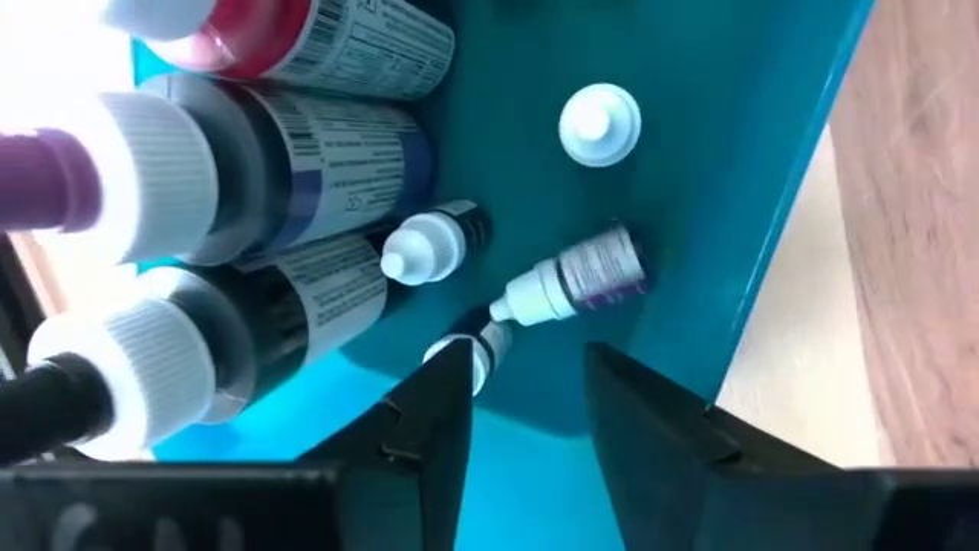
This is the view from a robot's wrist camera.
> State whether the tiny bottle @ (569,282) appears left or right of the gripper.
Right.
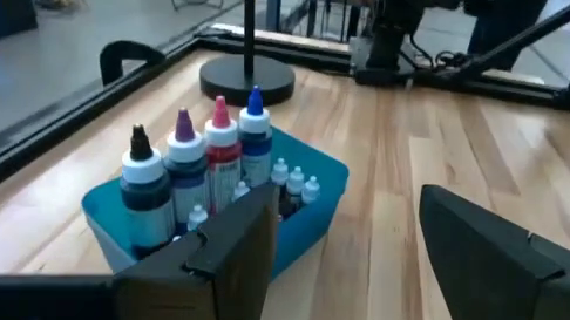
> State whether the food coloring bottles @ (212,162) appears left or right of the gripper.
Left.
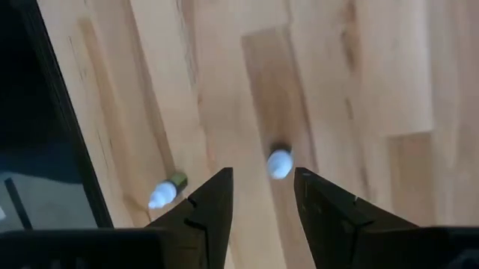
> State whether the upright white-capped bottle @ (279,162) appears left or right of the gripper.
Right.
